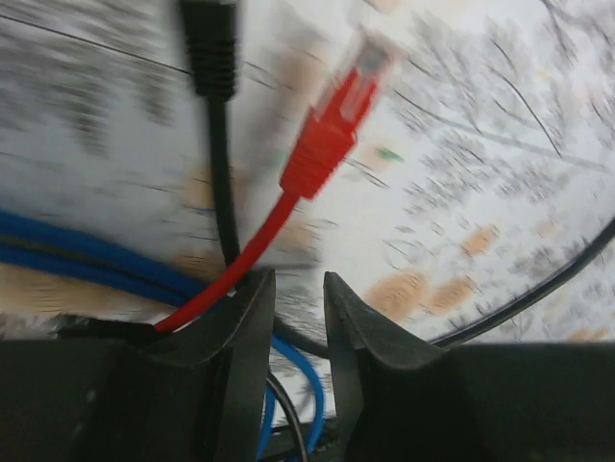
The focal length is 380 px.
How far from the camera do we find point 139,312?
13.8 cm

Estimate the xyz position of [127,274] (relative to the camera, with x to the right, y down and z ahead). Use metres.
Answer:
(-0.057, 0.013, 0.123)

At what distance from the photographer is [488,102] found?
13.7cm

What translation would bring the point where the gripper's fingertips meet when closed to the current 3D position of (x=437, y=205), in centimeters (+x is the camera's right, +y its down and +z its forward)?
(6.0, -3.0, 1.1)

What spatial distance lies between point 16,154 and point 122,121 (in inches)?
1.05

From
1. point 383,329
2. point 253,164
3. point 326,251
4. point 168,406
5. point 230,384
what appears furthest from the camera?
point 326,251

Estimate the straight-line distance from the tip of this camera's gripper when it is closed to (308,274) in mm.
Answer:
10

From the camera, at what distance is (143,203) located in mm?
113

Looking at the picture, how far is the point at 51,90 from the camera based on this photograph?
0.088 meters

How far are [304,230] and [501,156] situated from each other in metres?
0.089

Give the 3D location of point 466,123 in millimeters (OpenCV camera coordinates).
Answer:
(62, -41, 139)

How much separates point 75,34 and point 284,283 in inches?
4.21

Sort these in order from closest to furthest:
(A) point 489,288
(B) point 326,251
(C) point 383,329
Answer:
(C) point 383,329, (B) point 326,251, (A) point 489,288

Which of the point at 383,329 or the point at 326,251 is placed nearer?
the point at 383,329

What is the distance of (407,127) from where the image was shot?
0.130 m

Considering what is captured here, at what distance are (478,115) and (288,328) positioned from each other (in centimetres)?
11.8

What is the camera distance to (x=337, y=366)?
0.312ft

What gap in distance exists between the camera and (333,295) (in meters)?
0.116

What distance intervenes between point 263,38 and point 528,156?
0.128m

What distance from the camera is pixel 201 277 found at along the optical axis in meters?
0.138

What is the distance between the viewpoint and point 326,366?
208mm

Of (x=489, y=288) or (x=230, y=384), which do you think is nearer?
(x=230, y=384)

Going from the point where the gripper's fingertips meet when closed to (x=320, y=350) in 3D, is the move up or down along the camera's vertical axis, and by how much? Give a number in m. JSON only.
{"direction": "down", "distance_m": 0.042}

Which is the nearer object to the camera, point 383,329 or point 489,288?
point 383,329

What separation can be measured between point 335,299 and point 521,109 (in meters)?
0.106

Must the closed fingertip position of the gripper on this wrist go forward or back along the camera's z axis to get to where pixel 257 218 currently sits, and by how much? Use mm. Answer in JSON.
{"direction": "back", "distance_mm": 18}

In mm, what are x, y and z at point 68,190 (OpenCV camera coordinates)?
(-64, -12, 103)
